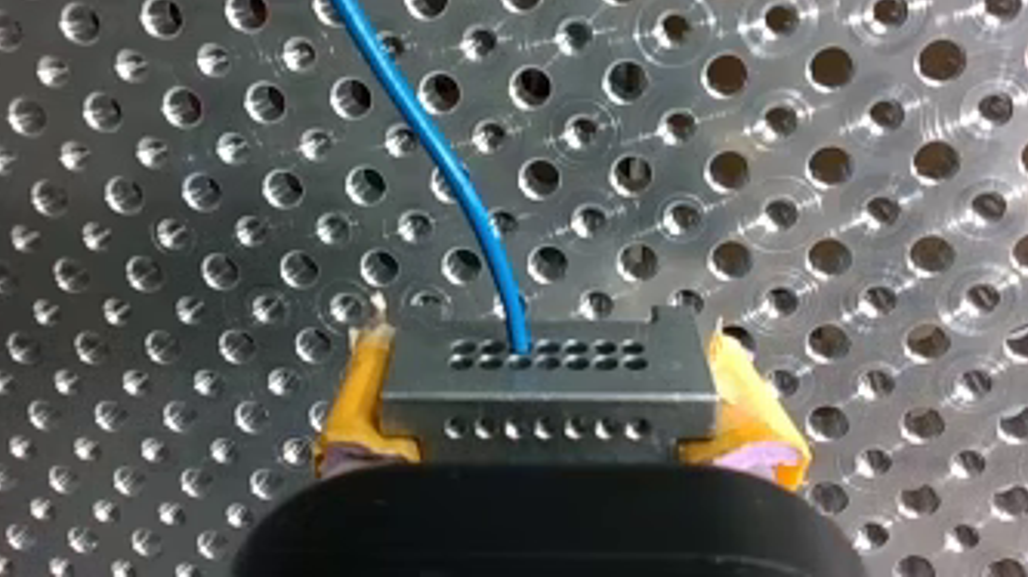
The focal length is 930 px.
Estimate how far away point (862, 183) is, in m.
0.191
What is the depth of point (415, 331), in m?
0.132
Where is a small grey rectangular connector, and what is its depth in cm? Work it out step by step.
Location: (606, 396)
Opposite edges: (384, 385), (714, 385)
Span in pixels = 714 - 384 = 330 px
Physical span ≈ 4.3 cm
Distance from the camera = focal length × physical span / span in pixels = 930 × 4.3 / 330 = 12.1 cm
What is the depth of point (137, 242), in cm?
22.5
